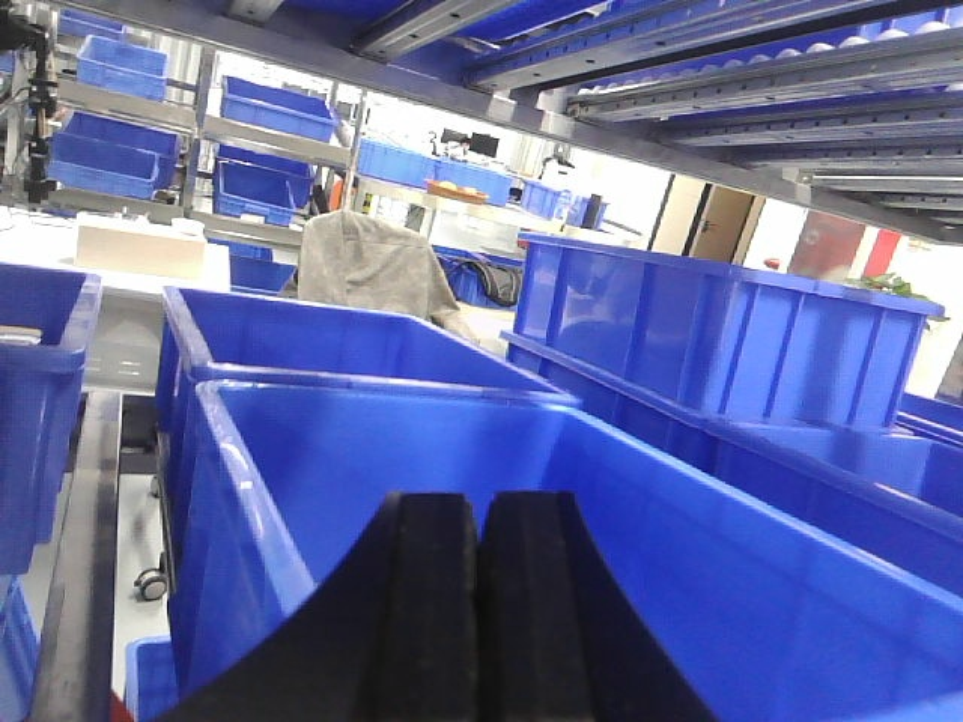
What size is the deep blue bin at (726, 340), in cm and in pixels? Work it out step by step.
Real size: about 48.6 cm
Opposite edges: (519, 303), (907, 374)
Apparent size = sqrt((907 - 519)^2 + (374 - 303)^2) = 394 px
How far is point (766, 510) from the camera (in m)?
0.45
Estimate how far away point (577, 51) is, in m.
0.72
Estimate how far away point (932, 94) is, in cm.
72.4
